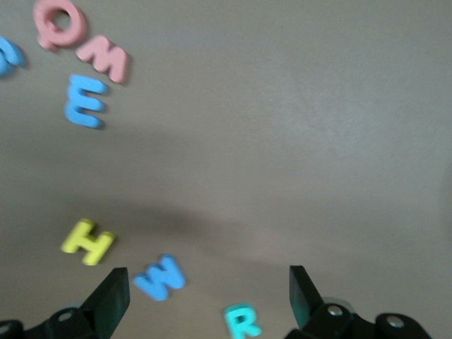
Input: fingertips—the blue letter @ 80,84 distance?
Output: Approximately 170 millimetres
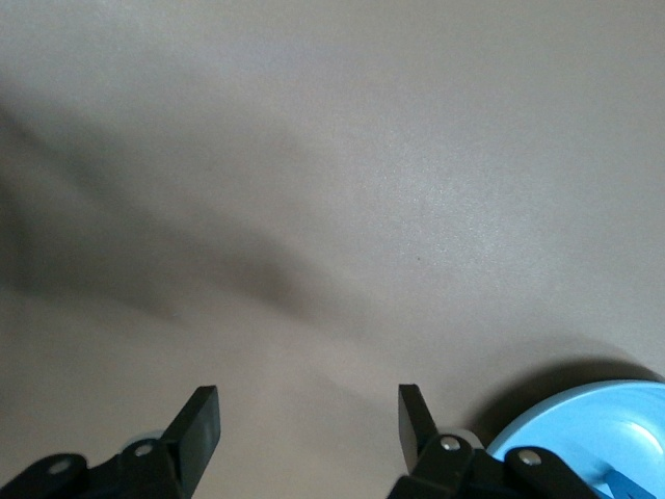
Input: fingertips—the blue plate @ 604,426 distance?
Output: Approximately 214 millimetres
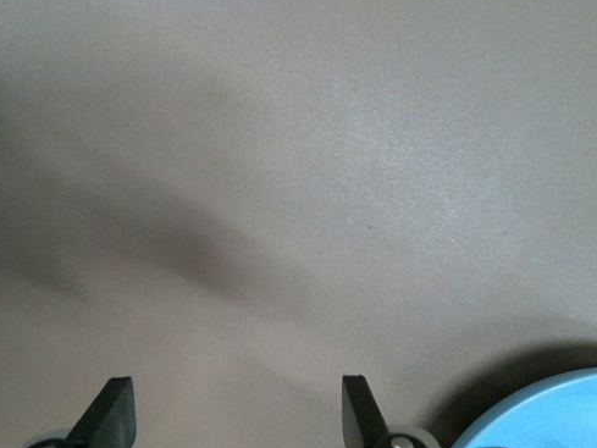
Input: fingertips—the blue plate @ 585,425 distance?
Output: Approximately 216 millimetres
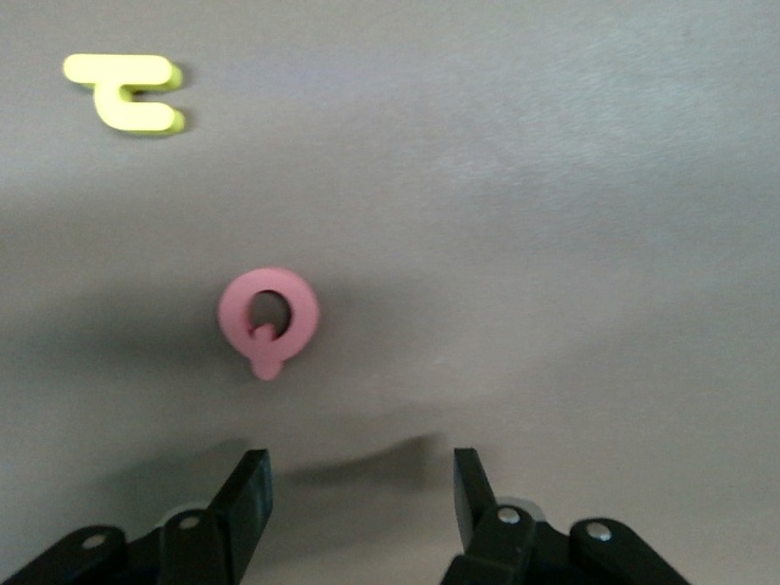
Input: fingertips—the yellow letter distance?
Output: Approximately 152 millimetres
